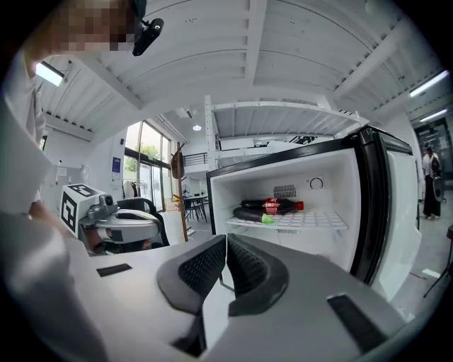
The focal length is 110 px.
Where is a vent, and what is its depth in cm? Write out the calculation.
Pixel: (285, 191)
Opposite edges: (273, 193), (296, 190)
Span in pixels = √((296 - 273)² + (193 - 190)²) = 23 px
Physical span ≈ 8.8 cm
Distance = focal length × physical span / span in pixels = 110 × 8.8 / 23 = 42.1 cm
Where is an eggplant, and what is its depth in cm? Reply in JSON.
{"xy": [255, 215], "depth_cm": 31.1}
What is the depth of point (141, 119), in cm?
151.2
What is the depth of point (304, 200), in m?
0.34
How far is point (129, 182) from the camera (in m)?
2.80
